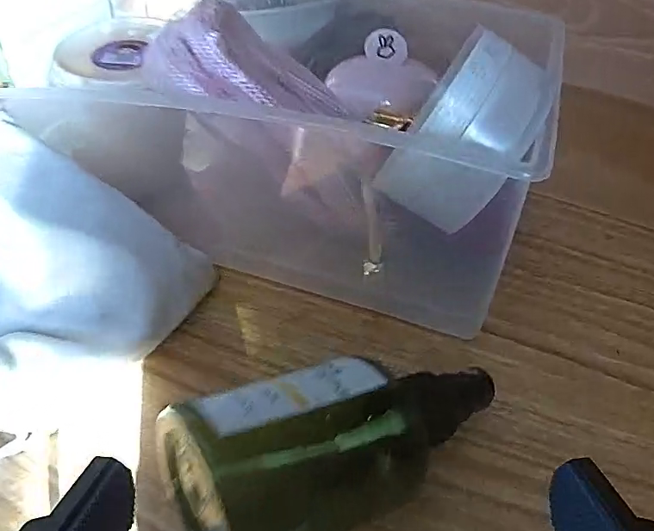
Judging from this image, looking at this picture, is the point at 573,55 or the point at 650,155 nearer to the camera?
the point at 650,155

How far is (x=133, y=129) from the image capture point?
16.8 centimetres

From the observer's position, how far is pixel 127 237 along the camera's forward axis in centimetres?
16.8

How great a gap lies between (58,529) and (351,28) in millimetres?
274

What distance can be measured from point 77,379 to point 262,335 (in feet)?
0.213

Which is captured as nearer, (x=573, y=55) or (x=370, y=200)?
(x=370, y=200)

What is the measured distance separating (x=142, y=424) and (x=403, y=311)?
9.5 centimetres

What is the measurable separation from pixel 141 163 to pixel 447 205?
10.8cm

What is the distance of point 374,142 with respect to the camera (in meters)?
0.136

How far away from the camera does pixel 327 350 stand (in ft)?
0.579

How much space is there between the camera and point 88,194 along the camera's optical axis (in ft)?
0.549

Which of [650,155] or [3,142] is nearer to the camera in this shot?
[3,142]

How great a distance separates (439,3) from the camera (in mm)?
244

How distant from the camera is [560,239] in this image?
0.216m

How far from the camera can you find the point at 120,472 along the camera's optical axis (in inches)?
3.73

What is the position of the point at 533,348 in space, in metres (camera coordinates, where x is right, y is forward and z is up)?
(0.072, 0.174, -0.028)

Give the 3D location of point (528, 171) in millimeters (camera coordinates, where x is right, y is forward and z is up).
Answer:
(49, 123, 24)

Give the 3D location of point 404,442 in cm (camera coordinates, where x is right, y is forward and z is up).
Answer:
(1.8, 11.7, -4.1)

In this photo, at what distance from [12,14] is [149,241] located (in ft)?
1.057

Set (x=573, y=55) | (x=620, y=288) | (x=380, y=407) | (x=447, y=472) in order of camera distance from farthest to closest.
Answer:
1. (x=573, y=55)
2. (x=620, y=288)
3. (x=447, y=472)
4. (x=380, y=407)

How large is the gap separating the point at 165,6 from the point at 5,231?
228 mm

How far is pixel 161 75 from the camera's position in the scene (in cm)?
15.6

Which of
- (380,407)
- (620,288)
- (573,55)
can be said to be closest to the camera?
(380,407)
